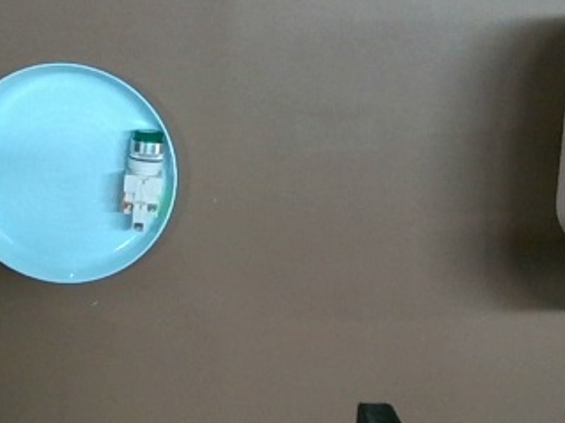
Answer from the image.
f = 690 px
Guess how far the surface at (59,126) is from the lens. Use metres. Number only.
0.551
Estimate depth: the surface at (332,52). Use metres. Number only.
0.566
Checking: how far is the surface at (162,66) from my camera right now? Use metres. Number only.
0.550
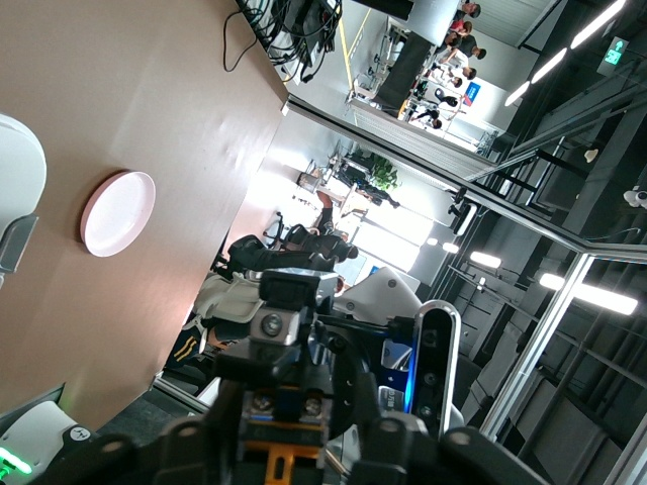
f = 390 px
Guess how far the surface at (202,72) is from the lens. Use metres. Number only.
0.838
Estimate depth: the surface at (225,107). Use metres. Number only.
1.011
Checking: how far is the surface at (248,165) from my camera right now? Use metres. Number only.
1.360
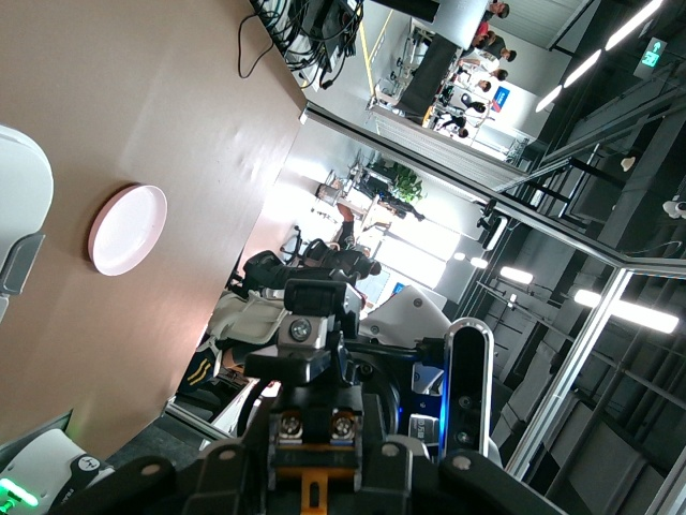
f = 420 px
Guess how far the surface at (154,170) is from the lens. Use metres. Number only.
0.785
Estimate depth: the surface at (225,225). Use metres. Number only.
1.226
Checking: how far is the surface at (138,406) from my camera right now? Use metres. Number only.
1.213
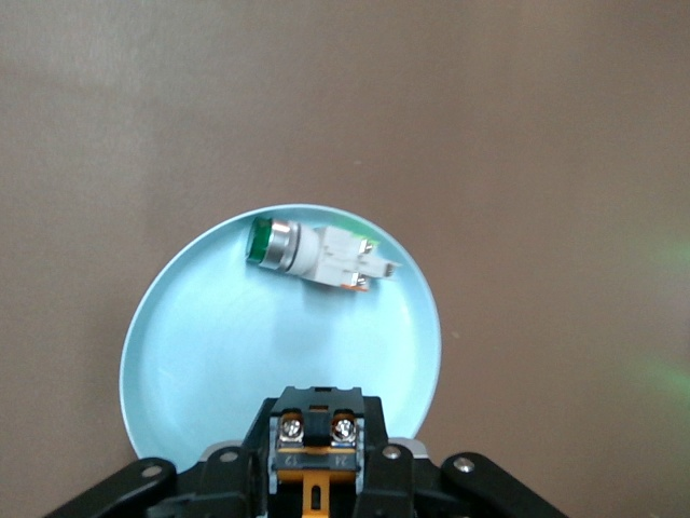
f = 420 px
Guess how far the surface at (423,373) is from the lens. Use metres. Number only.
0.276
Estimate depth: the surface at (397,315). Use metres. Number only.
0.276
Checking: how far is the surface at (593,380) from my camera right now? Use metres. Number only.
0.356
